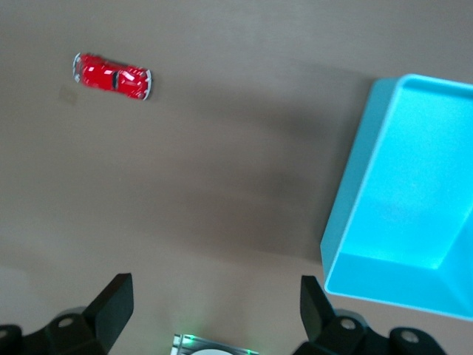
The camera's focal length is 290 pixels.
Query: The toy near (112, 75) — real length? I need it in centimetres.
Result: 12.2 centimetres
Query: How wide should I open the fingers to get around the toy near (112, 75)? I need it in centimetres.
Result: 4.6 centimetres
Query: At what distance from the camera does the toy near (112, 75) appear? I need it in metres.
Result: 0.405 metres
